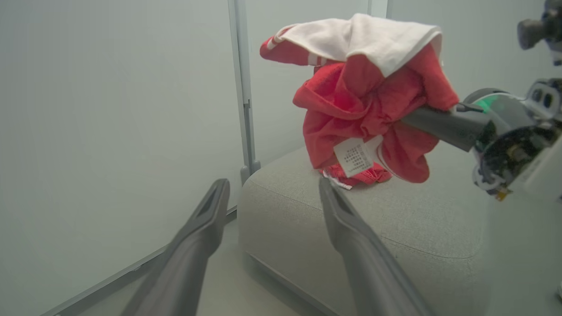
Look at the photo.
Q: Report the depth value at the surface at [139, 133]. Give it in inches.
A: 23.8 in
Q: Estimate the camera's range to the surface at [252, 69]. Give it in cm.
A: 85.9 cm
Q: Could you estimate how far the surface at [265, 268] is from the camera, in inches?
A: 23.9 in
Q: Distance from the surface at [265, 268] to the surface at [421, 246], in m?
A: 0.406 m
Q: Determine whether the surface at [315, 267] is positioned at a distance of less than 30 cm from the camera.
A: no
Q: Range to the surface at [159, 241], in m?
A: 0.708 m
